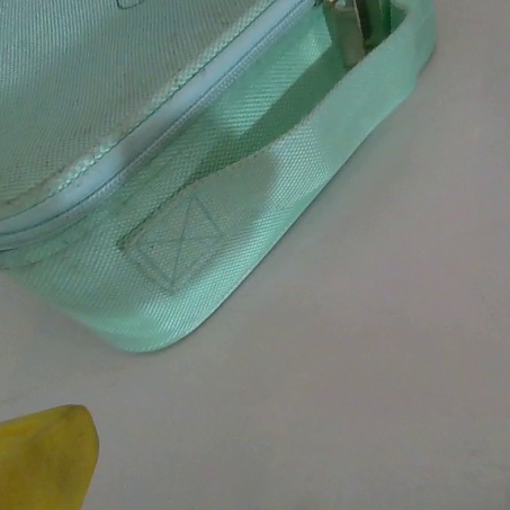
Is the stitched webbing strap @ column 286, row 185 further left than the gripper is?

Yes

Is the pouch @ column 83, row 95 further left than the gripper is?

Yes

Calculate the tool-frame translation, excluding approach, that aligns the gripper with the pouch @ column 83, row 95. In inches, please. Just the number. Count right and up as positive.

-3, 2

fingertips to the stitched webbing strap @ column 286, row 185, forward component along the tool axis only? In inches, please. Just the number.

4

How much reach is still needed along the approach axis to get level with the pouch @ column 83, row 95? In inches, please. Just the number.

4

